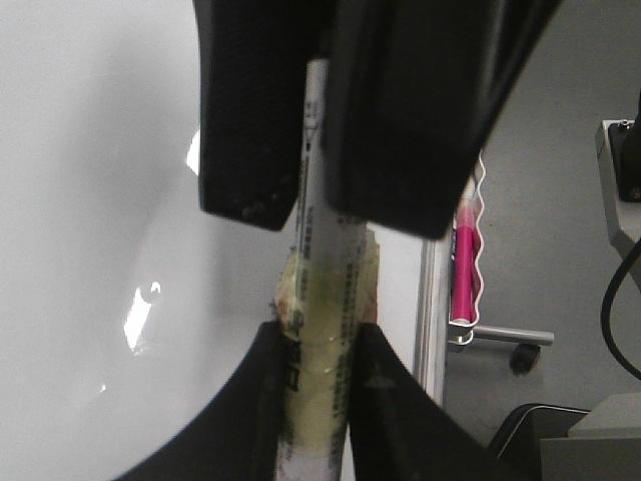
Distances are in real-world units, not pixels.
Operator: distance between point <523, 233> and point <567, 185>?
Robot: 17.2 cm.
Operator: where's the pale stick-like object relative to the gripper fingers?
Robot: It's between the black gripper fingers.
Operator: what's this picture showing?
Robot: A close-up of a black gripper with a pale, stick-like object between its fingers, in front of a glossy white surface.
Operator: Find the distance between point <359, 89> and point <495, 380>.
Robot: 101.1 cm.
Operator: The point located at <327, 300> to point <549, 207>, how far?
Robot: 116.9 cm.
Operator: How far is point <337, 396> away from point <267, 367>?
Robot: 2.1 cm.
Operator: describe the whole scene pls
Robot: Black gripper fingers and a pale cylindrical object fill the middle of the view, with a shiny white surface behind and to the left. On the right there's a grey surface with a bright pink stick-shaped item in a narrow wavy-edged holder. A black cable and some metallic and dark parts sit at the far right.
